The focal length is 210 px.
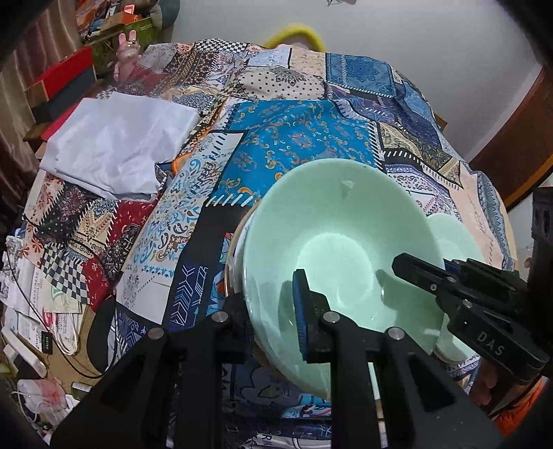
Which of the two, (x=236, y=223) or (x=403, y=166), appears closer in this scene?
(x=236, y=223)

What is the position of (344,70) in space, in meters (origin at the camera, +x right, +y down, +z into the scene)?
(0.242, -0.552, 0.592)

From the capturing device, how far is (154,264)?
0.593ft

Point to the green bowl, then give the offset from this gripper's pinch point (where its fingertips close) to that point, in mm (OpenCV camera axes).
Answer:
(332, 249), offset (41, -16, 22)

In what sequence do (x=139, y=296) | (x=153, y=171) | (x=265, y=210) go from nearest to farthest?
(x=265, y=210)
(x=139, y=296)
(x=153, y=171)

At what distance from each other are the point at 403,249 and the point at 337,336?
0.11m

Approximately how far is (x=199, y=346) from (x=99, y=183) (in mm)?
484

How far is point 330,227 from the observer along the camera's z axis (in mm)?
155

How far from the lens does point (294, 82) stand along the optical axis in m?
0.46

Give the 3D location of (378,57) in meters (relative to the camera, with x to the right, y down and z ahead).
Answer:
(0.729, -1.197, 1.046)

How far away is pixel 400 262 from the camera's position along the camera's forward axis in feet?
0.44

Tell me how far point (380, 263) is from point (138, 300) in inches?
8.62

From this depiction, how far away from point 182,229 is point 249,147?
120mm

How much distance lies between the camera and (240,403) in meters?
0.13

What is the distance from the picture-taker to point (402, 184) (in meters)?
0.27

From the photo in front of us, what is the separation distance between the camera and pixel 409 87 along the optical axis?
1.865 feet

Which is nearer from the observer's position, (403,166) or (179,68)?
(403,166)

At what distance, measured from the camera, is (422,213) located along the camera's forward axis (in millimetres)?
137
